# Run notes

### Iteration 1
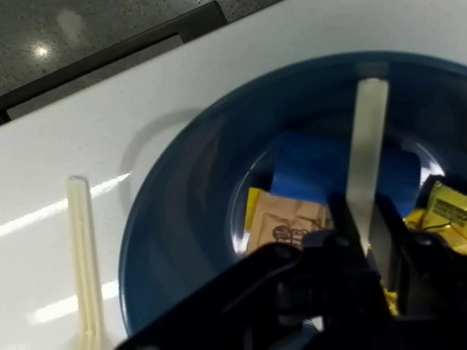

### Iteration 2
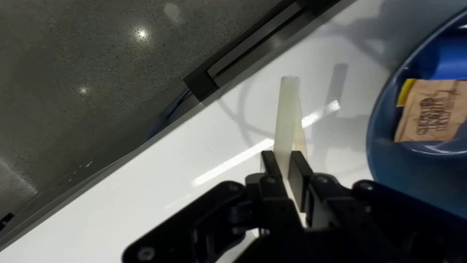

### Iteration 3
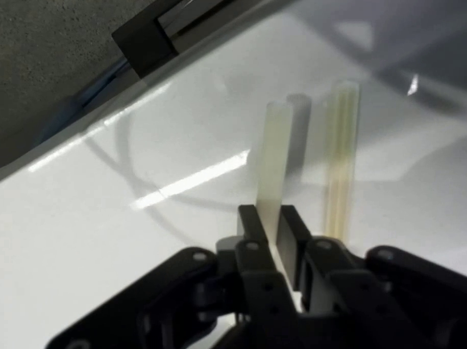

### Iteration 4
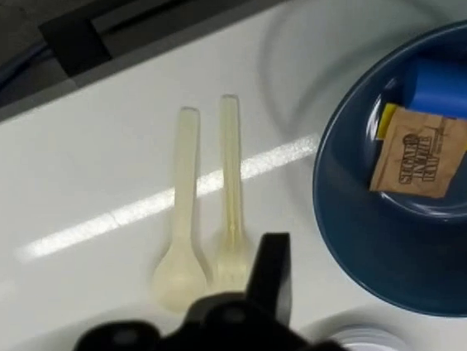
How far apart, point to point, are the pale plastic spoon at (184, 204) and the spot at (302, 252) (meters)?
0.084 m
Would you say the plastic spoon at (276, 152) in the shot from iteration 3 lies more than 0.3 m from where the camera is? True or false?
false
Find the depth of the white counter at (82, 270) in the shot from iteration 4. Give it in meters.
0.433 m
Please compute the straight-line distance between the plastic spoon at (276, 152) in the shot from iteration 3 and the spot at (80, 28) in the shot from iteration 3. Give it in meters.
1.085 m
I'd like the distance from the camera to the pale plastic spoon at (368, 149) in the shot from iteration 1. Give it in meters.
0.149 m
